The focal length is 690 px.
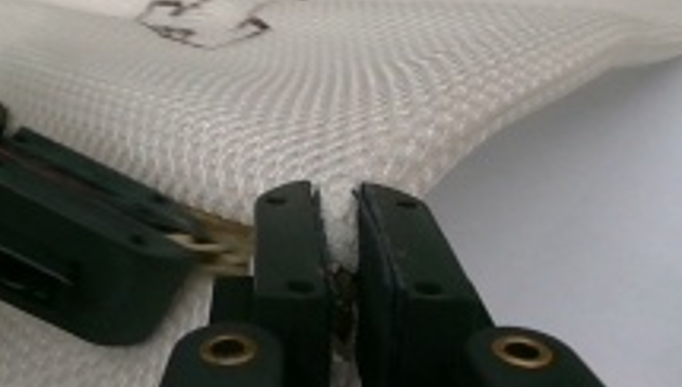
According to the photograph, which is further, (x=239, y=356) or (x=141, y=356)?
(x=141, y=356)

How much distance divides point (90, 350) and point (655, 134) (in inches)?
7.62

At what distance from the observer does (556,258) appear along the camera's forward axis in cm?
19.9

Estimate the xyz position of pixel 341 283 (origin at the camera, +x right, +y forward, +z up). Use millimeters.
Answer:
(0, 99, -13)

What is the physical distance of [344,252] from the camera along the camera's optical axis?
0.332ft

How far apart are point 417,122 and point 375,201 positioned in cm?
4.5

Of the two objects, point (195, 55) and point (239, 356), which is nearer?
point (239, 356)

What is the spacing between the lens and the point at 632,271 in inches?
7.83

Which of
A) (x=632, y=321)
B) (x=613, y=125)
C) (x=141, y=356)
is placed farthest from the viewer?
(x=613, y=125)

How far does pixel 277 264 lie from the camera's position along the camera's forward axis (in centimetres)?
8.1

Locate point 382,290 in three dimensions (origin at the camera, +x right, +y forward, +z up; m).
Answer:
(0.005, 0.082, -0.011)

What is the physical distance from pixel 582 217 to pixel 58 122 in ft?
0.490

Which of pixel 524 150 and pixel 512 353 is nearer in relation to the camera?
pixel 512 353

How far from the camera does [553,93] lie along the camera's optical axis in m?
0.182

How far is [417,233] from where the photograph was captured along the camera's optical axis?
9.0 centimetres

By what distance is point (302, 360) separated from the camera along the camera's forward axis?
2.95 inches

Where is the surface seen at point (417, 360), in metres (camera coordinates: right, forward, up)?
(0.008, 0.076, -0.018)

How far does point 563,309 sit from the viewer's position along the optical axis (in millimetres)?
188

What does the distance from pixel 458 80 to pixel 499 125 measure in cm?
1.4

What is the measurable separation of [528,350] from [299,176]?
58mm

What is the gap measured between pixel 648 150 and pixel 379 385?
0.590 ft

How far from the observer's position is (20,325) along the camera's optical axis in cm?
12.9

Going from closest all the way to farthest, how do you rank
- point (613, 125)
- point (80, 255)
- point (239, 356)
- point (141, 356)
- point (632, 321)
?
point (239, 356) < point (80, 255) < point (141, 356) < point (632, 321) < point (613, 125)
